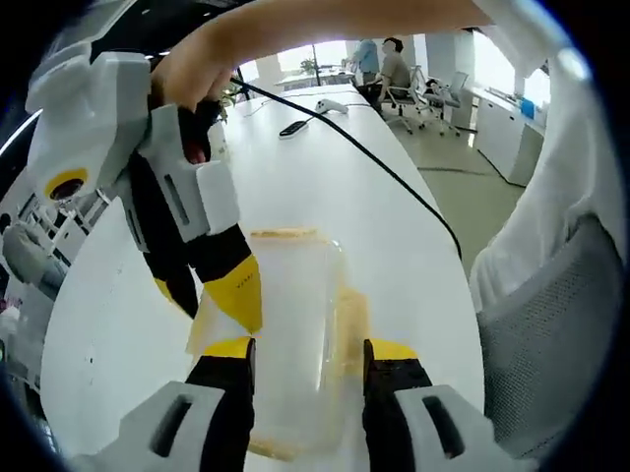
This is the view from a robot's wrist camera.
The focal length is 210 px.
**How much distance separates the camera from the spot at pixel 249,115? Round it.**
35in.

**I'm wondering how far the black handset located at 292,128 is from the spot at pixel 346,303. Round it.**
21in.

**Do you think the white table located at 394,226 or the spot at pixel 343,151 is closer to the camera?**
The white table located at 394,226.

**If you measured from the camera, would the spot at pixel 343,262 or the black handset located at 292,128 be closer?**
The spot at pixel 343,262.

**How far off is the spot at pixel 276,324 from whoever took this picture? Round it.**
8in.

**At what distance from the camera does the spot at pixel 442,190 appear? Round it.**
58in.

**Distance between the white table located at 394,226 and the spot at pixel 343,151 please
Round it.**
9in.

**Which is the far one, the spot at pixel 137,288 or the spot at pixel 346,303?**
The spot at pixel 137,288.

